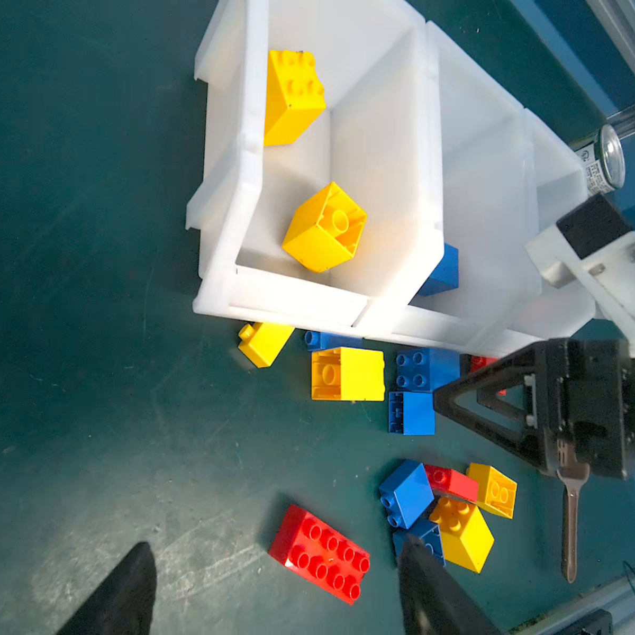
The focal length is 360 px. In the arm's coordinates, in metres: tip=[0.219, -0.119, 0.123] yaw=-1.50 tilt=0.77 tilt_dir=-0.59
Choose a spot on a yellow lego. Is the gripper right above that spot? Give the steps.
Yellow lego: pixel (329, 219)
Spot straight below the gripper: (163, 466)
Gap right in the picture ≈ 0.083 m
Gap up in the picture ≈ 0.131 m
Picture right, in the arm's axes = (cos(yaw), sin(yaw)) = (cos(-1.50), sin(-1.50)) = (0.071, -0.997)
Picture up, in the arm's axes = (-sin(yaw), cos(yaw)) = (0.997, 0.071)
Move = gap right × picture right + gap up × picture up = 0.083 × (0.071, -0.997) + 0.131 × (0.997, 0.071) = (0.137, -0.073) m
New position = tip + move = (0.219, -0.119) + (0.137, -0.073) = (0.356, -0.192) m
Distance to move = √(0.137² + (-0.073)²) = 0.155 m
Lined up (within 0.02 m)? 0.155 ≥ 0.02, so no
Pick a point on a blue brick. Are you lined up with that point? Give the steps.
Blue brick: pixel (407, 495)
Spot straight below the gripper: (163, 466)
Gap right in the picture ≈ 0.177 m
Gap up in the picture ≈ -0.037 m
Picture right, in the arm's axes = (cos(yaw), sin(yaw)) = (cos(-1.50), sin(-1.50)) = (0.071, -0.997)
Picture up, in the arm's axes = (-sin(yaw), cos(yaw)) = (0.997, 0.071)
Move = gap right × picture right + gap up × picture up = 0.177 × (0.071, -0.997) + (-0.037) × (0.997, 0.071) = (-0.024, -0.179) m
New position = tip + move = (0.219, -0.119) + (-0.024, -0.179) = (0.195, -0.298) m
Distance to move = √((-0.024)² + (-0.179)²) = 0.181 m
Lined up (within 0.02 m)? 0.181 ≥ 0.02, so no
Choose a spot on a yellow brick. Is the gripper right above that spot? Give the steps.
Yellow brick: pixel (347, 371)
Spot straight below the gripper: (163, 466)
Gap right in the picture ≈ 0.105 m
Gap up in the picture ≈ 0.047 m
Picture right, in the arm's axes = (cos(yaw), sin(yaw)) = (cos(-1.50), sin(-1.50)) = (0.071, -0.997)
Picture up, in the arm's axes = (-sin(yaw), cos(yaw)) = (0.997, 0.071)
Move = gap right × picture right + gap up × picture up = 0.105 × (0.071, -0.997) + 0.047 × (0.997, 0.071) = (0.054, -0.101) m
New position = tip + move = (0.219, -0.119) + (0.054, -0.101) = (0.273, -0.220) m
Distance to move = √(0.054² + (-0.101)²) = 0.115 m
Lined up (within 0.02 m)? 0.115 ≥ 0.02, so no
